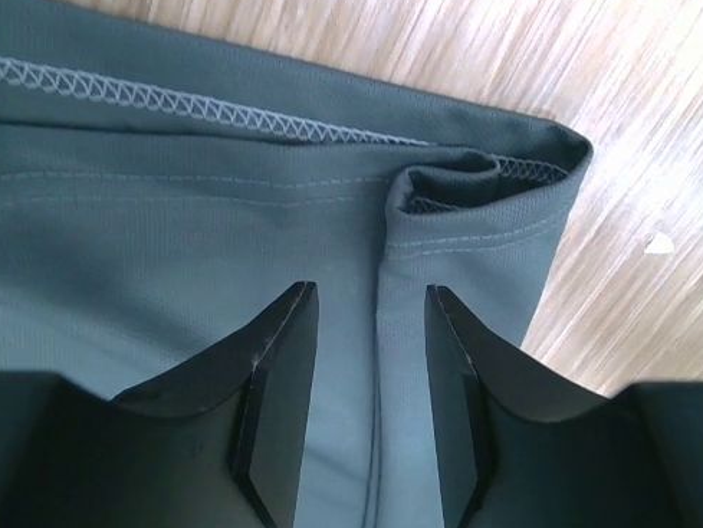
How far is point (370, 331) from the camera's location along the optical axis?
204 mm

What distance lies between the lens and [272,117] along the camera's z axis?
145mm

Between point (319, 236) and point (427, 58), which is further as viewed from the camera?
point (319, 236)

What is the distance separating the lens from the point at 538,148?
0.169 metres

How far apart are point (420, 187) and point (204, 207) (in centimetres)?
6.2

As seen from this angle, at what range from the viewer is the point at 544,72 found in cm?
15.7

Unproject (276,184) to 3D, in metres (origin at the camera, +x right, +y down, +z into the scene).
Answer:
(-0.021, -0.023, 0.160)

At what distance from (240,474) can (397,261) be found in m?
0.113

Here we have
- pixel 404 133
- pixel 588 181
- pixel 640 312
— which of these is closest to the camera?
pixel 404 133

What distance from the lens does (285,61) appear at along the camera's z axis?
13.7 cm

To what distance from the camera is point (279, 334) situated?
108mm

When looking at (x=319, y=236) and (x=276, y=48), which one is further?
(x=319, y=236)

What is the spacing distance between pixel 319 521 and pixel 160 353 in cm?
13.9

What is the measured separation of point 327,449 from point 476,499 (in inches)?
6.90

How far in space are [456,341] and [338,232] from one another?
80mm

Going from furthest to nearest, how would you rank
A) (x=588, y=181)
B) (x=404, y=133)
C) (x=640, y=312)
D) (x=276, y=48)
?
(x=640, y=312) > (x=588, y=181) > (x=404, y=133) > (x=276, y=48)

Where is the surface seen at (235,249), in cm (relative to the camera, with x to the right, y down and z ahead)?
(-3.5, -0.4, 17.1)

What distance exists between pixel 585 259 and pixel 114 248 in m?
0.161

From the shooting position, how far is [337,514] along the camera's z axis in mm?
273

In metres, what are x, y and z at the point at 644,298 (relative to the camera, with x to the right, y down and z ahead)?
(0.122, 0.014, 0.229)

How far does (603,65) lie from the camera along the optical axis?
16.0cm

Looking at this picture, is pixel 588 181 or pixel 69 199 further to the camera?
pixel 588 181

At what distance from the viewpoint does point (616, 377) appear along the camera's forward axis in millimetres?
259
